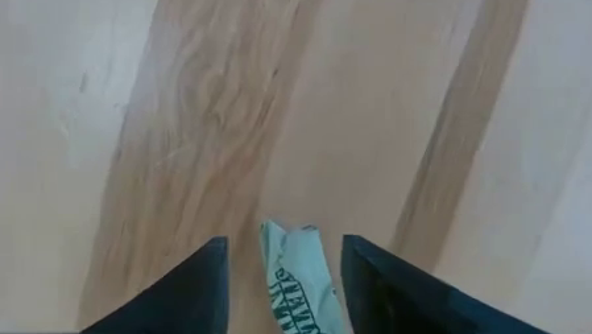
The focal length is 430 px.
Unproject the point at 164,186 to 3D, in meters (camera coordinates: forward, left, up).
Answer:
(0.129, 0.041, -0.006)

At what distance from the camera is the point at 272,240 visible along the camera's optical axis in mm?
129

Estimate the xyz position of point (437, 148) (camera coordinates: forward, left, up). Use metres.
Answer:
(0.134, -0.042, 0.005)

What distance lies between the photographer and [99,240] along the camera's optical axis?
0.129 meters

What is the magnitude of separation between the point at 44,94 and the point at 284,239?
8.5cm

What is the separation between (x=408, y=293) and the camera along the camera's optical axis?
7.5 cm

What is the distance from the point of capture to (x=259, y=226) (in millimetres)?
132

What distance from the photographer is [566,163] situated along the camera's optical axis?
5.39 inches

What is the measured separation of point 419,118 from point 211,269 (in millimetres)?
81

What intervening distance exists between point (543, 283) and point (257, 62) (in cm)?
11.3

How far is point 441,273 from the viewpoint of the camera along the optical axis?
138mm

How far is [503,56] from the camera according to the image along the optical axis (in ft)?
0.433

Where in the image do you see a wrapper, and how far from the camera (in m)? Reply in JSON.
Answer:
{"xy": [302, 309], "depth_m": 0.128}

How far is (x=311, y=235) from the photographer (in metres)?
0.130

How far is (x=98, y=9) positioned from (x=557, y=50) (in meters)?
0.135
